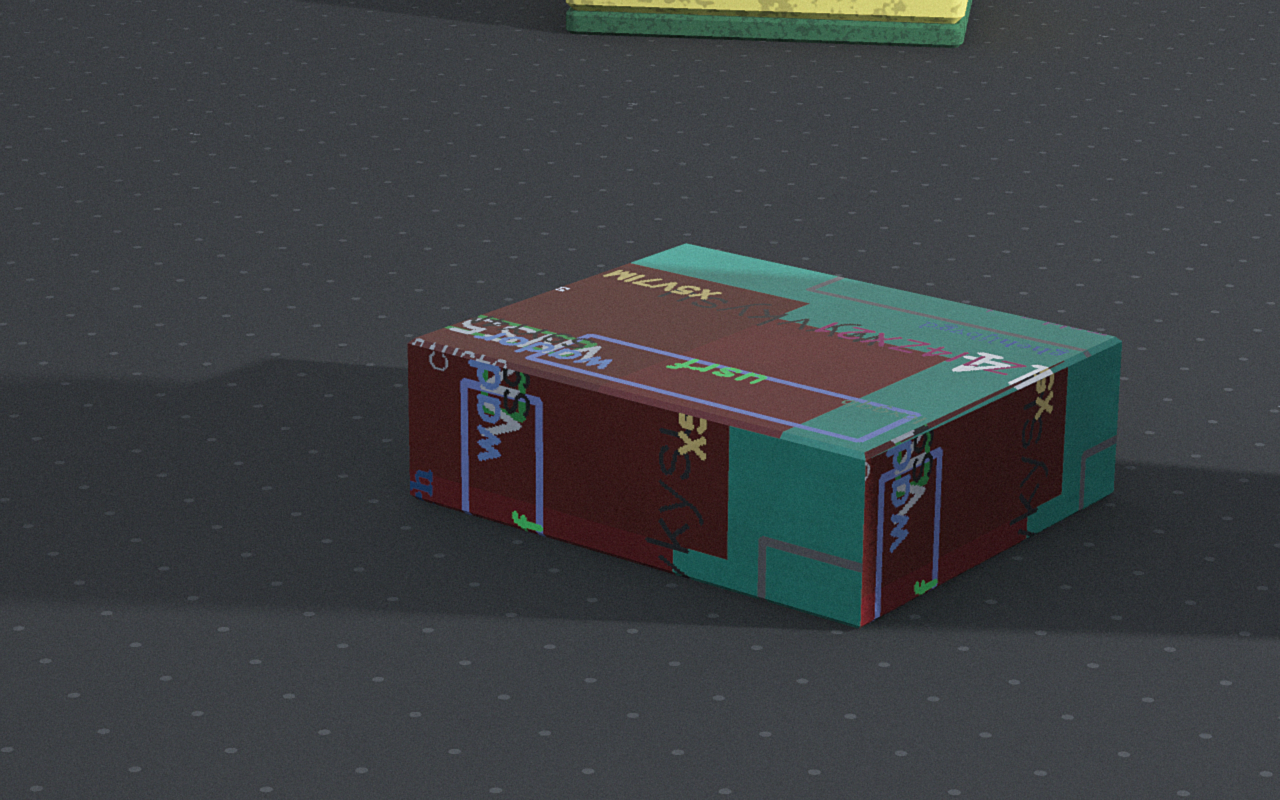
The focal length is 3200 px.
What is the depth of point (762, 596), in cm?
45.6
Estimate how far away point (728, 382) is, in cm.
46.8
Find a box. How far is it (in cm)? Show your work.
Pixel: (766, 427)
Edge pixels: (408, 357), (1089, 504)
Size in the image = √((1089 - 408)² + (504 - 357)²) = 697 px
Real size ≈ 10.7 cm
Depth = focal length · real size / size in the image = 3200 · 10.7 / 697 = 49.1 cm
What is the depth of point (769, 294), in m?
0.510
